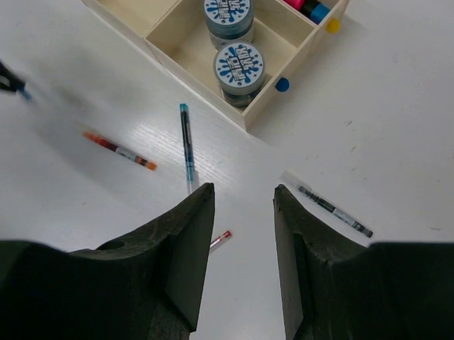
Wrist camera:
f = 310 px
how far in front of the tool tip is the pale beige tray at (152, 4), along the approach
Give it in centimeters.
approx. 39.3 centimeters
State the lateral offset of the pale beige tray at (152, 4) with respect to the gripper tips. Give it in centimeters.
left 15.6 centimeters
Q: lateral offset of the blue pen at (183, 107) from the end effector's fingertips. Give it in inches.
left 3.8 inches
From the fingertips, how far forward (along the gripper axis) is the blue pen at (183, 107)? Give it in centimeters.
approx. 24.4 centimeters
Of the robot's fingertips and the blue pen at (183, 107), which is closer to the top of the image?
the blue pen at (183, 107)
